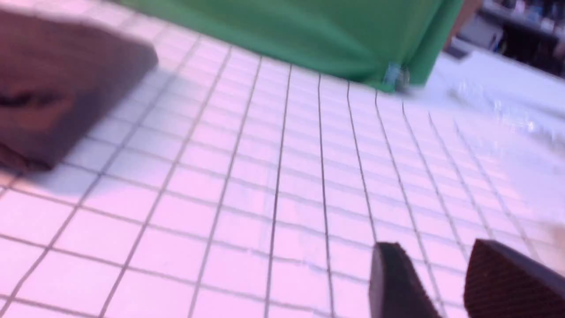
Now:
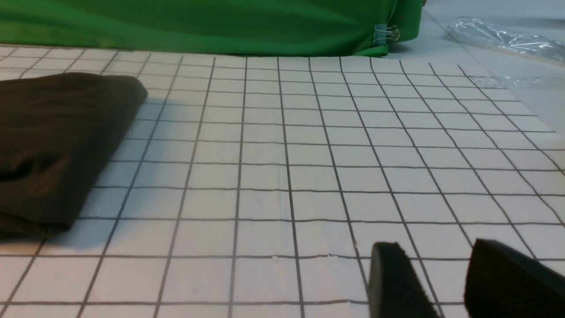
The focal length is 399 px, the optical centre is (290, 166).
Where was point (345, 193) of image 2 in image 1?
[328, 208]
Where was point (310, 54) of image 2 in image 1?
[322, 70]
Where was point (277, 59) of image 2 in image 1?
[290, 66]
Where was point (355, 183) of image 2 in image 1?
[340, 200]
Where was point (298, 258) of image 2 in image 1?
[272, 257]
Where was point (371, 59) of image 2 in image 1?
[376, 91]
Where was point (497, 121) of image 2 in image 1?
[478, 178]
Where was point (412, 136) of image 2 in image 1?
[399, 170]
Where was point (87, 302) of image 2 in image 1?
[52, 248]
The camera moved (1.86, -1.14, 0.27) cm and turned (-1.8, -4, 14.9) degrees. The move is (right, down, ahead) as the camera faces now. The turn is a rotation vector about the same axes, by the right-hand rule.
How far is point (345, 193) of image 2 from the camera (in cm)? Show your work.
Same point in image 1: (328, 208)
Lens distortion: small
With the camera's turn undone = (328, 208) rotated by (1.8, 4, -14.9) degrees = (364, 181)
Parallax in x = 364 − 345 = 19 px
Pixels from centre = 364 − 290 = 74 px
Depth = (focal length × move right − pixels from centre × move ahead) ÷ parallax = (399 × 1.86 − 74 × 0.27) ÷ 19 = (742.14 − 19.98) ÷ 19 = 722.16 ÷ 19 = 38.0 cm
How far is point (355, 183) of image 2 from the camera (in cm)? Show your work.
Same point in image 1: (340, 200)
Lens distortion: small
With the camera's turn undone = (340, 200) rotated by (1.8, 4, -14.9) degrees = (374, 170)
Parallax in x = 374 − 355 = 19 px
Pixels from centre = 374 − 290 = 84 px
Depth = (focal length × move right − pixels from centre × move ahead) ÷ parallax = (399 × 1.86 − 84 × 0.27) ÷ 19 = (742.14 − 22.68) ÷ 19 = 719.46 ÷ 19 = 37.9 cm
